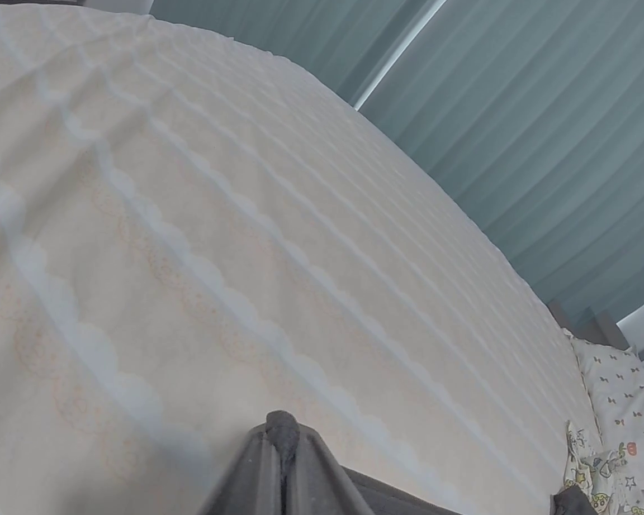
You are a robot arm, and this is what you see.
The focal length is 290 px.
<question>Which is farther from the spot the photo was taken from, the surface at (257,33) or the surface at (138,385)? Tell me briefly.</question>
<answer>The surface at (257,33) is more distant.</answer>
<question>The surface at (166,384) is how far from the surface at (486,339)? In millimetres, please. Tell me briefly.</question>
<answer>roughly 410 millimetres</answer>
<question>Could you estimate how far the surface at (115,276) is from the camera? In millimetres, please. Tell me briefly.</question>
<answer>Looks like 121 millimetres.</answer>
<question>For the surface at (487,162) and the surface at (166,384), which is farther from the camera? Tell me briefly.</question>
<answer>Looks like the surface at (487,162).</answer>
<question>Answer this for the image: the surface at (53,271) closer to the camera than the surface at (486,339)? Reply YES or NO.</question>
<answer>YES</answer>
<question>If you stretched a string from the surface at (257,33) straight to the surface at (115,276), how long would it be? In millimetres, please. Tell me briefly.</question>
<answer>I get 1672 millimetres.</answer>
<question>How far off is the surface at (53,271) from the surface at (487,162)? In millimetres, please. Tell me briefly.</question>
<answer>About 1494 millimetres.</answer>
